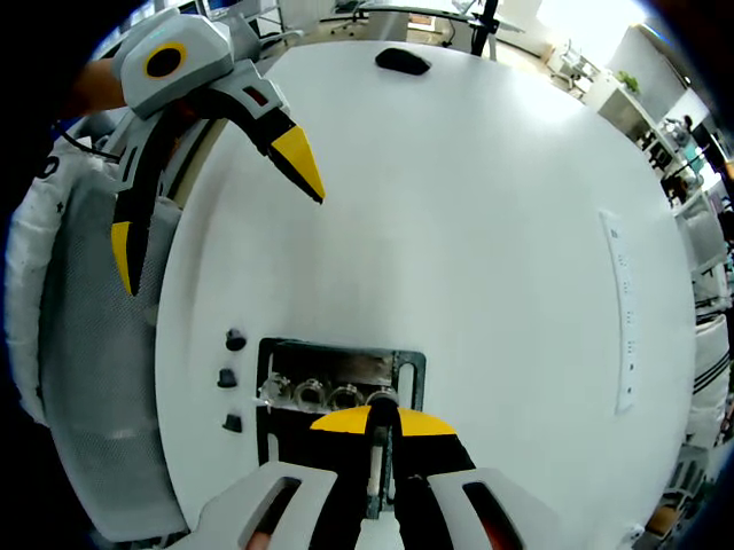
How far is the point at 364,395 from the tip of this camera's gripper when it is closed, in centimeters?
1.9

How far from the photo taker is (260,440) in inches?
6.53

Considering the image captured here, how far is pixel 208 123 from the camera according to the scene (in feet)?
3.373

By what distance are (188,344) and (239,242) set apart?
0.116 meters

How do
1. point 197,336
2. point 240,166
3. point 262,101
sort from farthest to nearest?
point 240,166
point 197,336
point 262,101

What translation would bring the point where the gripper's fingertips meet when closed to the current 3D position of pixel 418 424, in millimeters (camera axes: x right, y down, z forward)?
(12, -8, -38)

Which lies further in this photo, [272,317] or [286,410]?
[272,317]

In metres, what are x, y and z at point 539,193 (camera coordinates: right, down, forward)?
(0.199, -0.124, 0.234)

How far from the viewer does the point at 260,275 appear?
201 mm

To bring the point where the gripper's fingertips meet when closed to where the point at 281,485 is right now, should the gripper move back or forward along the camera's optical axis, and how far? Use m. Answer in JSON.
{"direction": "back", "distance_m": 0.080}

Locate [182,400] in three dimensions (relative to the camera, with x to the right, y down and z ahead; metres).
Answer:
(-0.201, 0.110, 0.171)

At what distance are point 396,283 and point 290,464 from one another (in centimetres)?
16.6

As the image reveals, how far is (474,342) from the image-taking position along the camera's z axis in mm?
195

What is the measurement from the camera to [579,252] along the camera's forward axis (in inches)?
8.67

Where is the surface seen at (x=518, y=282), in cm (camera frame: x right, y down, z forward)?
(13.6, -1.0, 20.8)

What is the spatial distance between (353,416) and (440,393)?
11.8 centimetres

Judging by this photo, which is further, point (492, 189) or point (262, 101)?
point (492, 189)

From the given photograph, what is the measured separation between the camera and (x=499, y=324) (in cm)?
19.9

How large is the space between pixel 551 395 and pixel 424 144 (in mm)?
305

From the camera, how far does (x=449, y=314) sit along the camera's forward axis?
20.0 centimetres

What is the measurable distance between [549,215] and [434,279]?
0.178m

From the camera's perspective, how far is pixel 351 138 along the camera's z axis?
0.238m

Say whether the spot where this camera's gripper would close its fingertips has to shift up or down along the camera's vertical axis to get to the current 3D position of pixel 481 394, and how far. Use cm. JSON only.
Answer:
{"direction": "down", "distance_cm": 2.7}

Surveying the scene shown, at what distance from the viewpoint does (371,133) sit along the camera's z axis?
0.789ft

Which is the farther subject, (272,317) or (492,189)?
(492,189)

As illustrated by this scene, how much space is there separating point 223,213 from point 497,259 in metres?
0.286

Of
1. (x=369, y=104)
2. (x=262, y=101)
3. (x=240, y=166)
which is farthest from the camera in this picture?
(x=369, y=104)
